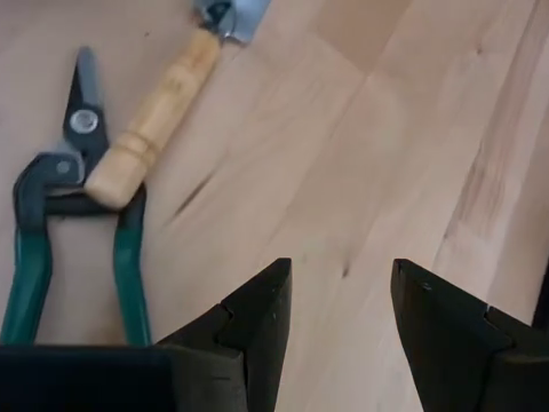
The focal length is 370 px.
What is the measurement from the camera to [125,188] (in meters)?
0.157

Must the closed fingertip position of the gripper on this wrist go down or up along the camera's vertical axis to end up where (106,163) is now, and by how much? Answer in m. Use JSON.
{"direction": "up", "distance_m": 0.038}

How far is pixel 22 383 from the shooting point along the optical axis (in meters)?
0.038

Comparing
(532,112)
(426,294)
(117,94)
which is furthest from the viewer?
(532,112)

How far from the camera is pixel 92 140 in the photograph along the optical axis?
16.6 centimetres

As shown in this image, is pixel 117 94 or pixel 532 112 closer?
pixel 117 94

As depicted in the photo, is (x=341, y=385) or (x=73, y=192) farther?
(x=341, y=385)

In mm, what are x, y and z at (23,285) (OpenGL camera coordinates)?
(-96, -31, -149)

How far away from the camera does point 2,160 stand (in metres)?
0.159

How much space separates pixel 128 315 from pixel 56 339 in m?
0.028

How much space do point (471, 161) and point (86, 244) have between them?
0.771 feet

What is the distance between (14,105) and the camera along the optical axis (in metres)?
0.164

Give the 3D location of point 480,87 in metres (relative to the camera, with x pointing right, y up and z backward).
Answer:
(0.152, 0.087, -0.260)

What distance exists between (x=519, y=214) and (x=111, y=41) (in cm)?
27.7

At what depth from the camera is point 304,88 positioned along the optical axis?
21.1 centimetres

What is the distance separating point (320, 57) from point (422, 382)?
18.7 cm

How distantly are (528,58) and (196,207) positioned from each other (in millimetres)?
292

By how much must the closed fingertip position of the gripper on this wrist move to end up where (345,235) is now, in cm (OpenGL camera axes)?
(2.0, 0.4, -9.5)

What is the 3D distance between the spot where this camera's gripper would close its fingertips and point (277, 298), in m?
0.034

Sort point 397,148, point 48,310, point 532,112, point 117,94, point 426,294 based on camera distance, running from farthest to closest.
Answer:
point 532,112 → point 397,148 → point 117,94 → point 48,310 → point 426,294

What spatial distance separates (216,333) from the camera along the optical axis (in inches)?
2.49

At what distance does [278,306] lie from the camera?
0.261 feet

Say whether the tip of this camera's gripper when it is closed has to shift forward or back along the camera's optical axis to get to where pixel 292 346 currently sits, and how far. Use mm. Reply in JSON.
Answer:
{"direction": "forward", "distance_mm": 75}

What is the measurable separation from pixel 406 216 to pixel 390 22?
0.131 metres

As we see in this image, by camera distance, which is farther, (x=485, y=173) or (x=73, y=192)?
(x=485, y=173)

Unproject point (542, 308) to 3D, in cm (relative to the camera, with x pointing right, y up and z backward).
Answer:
(19.1, -7.3, -24.5)

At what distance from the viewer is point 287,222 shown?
0.194 meters
